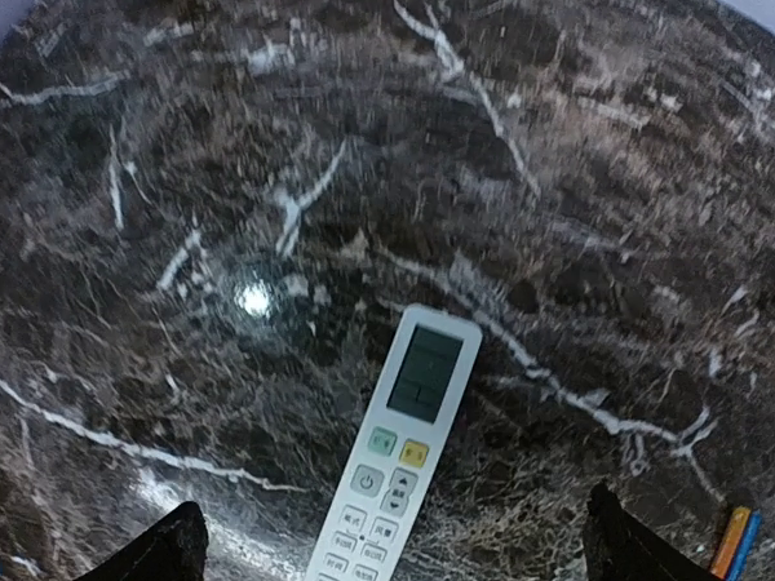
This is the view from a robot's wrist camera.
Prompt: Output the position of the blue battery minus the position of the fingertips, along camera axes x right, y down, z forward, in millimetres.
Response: (188, 85, 69)

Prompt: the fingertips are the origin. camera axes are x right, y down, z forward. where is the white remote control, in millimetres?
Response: (11, -16, 98)

